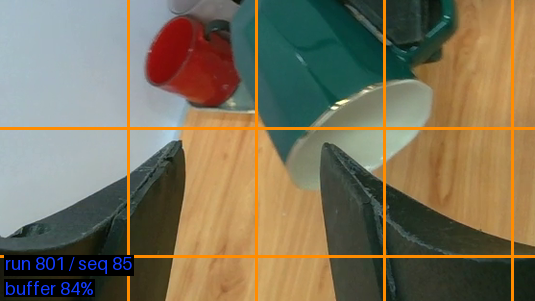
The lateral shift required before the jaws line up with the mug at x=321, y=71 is 3.2 centimeters right.
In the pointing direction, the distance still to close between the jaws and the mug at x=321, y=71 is 5.4 centimeters.
